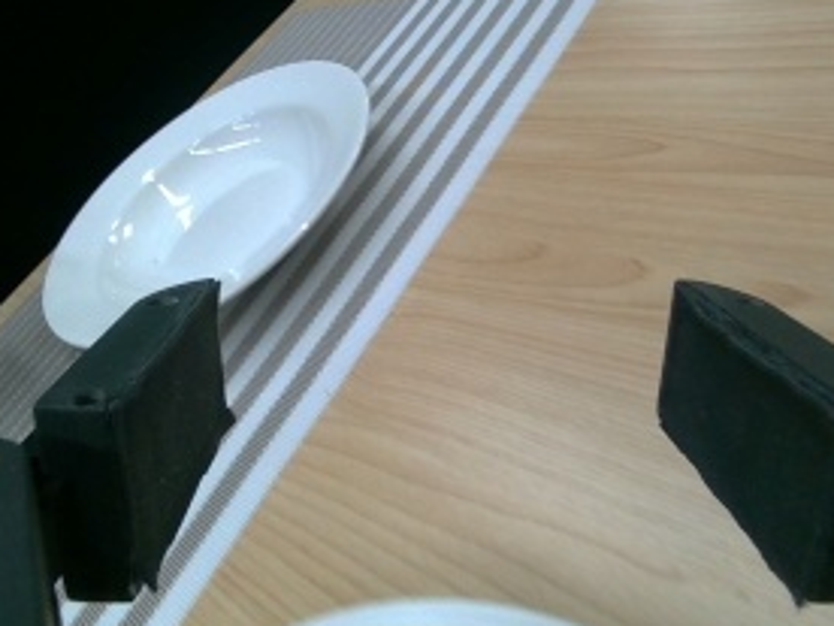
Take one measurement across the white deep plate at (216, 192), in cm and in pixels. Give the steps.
Actual span ≈ 20.6 cm
Edge pixels: (69, 343), (345, 67)
Span in the image = sqrt((345 - 69)^2 + (343 - 67)^2) = 390 px
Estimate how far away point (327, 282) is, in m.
0.31
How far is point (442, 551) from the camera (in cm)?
20.2
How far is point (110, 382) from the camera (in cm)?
7.0
